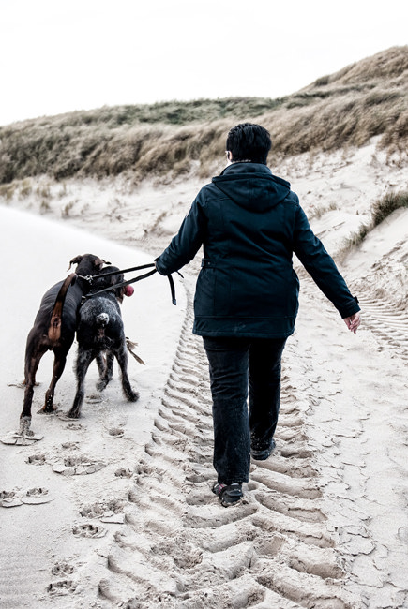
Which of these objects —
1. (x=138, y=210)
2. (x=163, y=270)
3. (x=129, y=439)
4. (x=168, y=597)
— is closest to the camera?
(x=168, y=597)

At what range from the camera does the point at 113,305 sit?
14.2 ft

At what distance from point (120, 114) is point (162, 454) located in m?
26.6

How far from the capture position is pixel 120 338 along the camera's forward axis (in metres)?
4.28

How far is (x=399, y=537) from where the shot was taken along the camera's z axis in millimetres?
2615

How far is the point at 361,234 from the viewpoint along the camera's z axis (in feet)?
31.9

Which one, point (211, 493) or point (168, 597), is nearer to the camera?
point (168, 597)

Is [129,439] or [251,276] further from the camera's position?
[129,439]

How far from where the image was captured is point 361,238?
9664mm

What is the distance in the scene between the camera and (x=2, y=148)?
84.1 feet

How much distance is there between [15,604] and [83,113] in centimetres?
2979

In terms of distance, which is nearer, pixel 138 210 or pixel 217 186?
pixel 217 186

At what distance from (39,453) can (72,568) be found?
3.90 feet

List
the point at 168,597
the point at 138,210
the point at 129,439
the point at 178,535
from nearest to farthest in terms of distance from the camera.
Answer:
1. the point at 168,597
2. the point at 178,535
3. the point at 129,439
4. the point at 138,210

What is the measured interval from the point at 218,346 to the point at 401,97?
15831mm

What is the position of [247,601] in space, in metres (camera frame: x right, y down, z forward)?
(0.17, 1.20, 2.21)

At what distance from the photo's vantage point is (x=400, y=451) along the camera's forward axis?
3496 mm

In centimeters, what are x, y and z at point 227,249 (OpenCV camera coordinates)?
(12, -28, 285)

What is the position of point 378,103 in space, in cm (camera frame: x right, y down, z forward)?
(534, -616, 1683)

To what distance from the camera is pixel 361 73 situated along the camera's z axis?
25.2 m

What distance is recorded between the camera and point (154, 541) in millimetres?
2551

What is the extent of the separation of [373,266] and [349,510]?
644cm

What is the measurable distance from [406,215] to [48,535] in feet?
28.0
